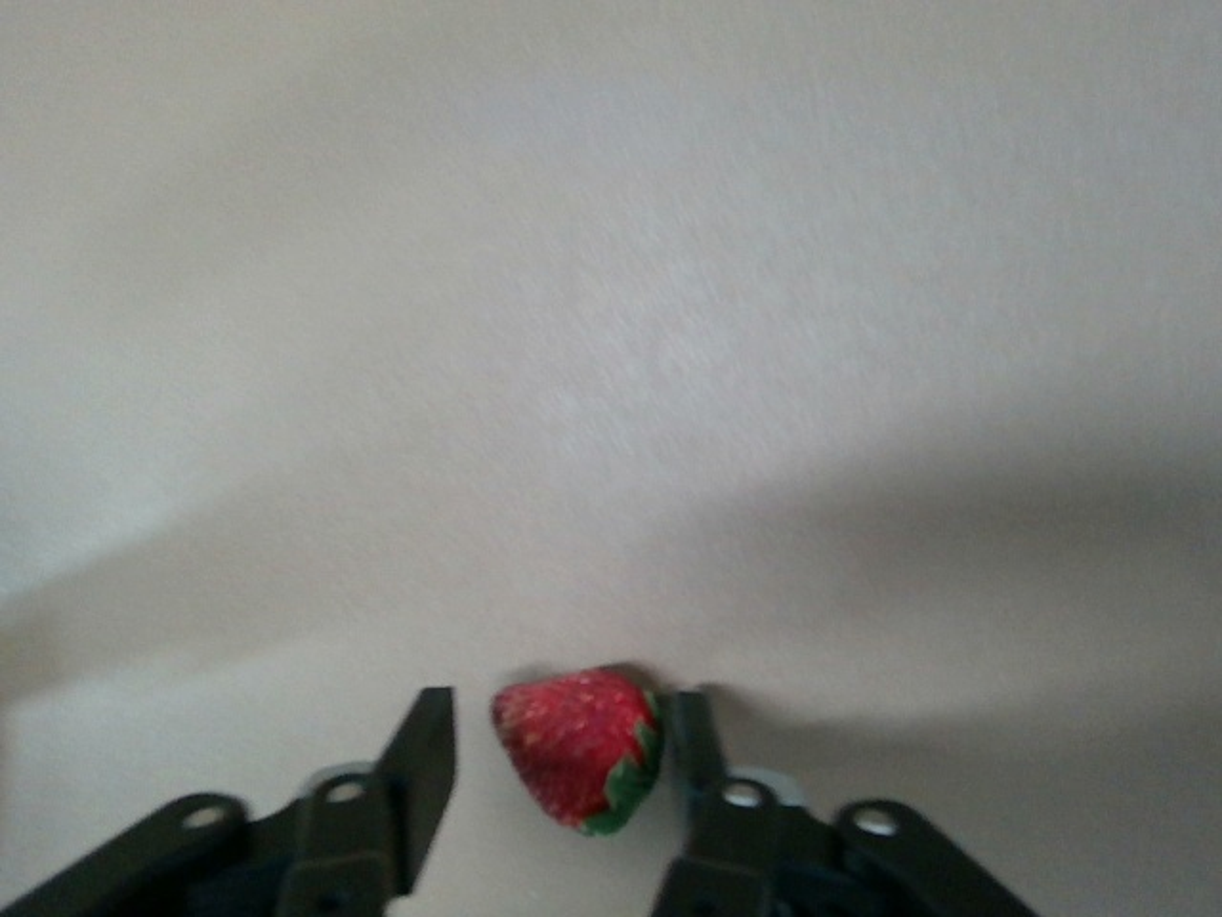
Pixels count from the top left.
How wide is the red strawberry where the fingers would close on it? Round it. Answer: 0.03 m
Tell me how far into the scene the red strawberry sits, measured from the camera. Round it. Answer: 0.15 m
